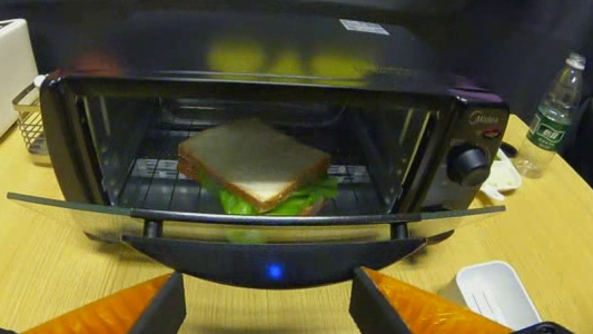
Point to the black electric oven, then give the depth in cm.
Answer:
(278, 148), 29.9 cm

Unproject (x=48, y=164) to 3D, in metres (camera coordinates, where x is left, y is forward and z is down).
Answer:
(0.293, 0.349, 0.005)

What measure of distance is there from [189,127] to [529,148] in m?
0.450

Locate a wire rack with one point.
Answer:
(31, 115)

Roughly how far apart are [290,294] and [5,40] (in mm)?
501

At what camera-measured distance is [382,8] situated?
522 millimetres

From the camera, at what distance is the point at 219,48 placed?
0.231 m

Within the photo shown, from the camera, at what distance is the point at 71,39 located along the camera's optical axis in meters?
0.472

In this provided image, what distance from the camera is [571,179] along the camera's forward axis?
0.446m

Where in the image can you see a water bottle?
[554,115]

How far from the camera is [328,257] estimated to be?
0.482 ft

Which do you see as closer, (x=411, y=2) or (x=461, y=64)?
(x=411, y=2)

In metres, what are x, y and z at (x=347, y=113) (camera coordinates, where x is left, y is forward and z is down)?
(-0.059, 0.399, -0.069)

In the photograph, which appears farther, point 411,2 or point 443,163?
point 411,2

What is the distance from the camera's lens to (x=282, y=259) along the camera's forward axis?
0.468ft

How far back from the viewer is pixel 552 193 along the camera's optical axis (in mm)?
415

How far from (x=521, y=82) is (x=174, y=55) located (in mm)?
735

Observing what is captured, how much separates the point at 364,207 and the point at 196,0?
1.396 feet

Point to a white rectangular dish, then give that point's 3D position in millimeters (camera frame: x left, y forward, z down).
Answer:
(495,290), at (-175, 260, 127)

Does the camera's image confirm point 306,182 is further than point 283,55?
Yes

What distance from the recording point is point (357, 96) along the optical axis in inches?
7.86

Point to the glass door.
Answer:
[256,215]
